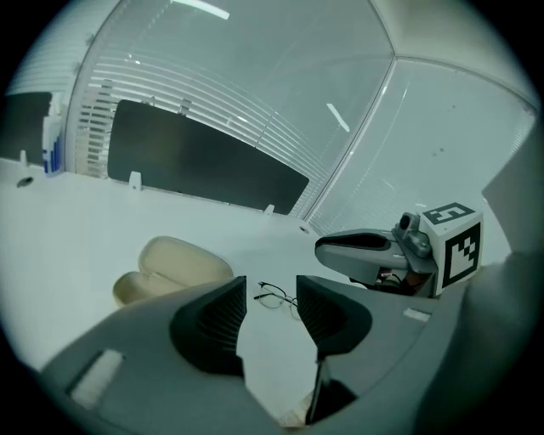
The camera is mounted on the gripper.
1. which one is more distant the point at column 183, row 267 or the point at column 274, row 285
point at column 274, row 285
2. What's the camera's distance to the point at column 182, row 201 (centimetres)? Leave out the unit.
38.7
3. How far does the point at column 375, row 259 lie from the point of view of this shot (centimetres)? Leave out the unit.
9.9
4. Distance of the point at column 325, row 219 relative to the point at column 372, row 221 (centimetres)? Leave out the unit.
30.7
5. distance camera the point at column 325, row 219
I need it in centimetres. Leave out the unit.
85.1
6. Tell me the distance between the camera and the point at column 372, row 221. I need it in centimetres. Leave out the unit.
62.6
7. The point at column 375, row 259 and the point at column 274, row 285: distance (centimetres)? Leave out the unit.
26.5
